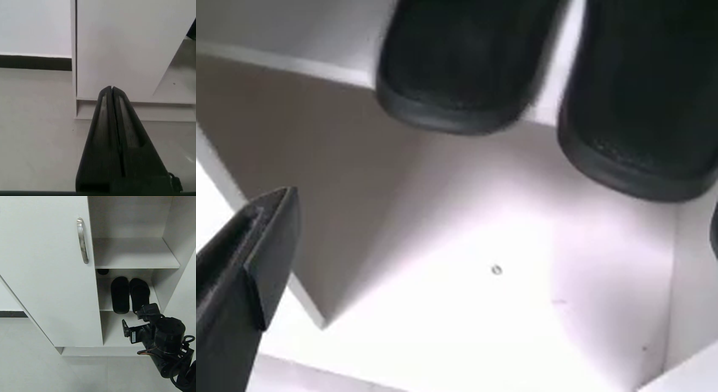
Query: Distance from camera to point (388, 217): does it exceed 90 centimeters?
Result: no
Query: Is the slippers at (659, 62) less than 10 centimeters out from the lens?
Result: no
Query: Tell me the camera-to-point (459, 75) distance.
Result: 25.5 centimeters
